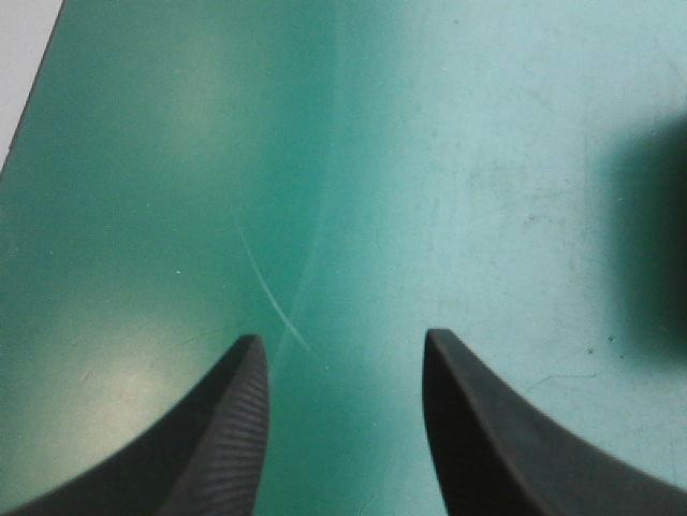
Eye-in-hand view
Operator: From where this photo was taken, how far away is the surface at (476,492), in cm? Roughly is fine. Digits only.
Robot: 8
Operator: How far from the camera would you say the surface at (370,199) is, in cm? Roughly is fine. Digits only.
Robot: 33
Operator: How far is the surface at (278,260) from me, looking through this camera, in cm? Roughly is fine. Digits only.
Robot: 32
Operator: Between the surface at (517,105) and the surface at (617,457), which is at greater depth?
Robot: surface at (517,105)
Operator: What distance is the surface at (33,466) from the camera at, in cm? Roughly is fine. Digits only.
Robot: 29
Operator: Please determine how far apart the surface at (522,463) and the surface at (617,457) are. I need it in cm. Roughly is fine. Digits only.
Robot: 26
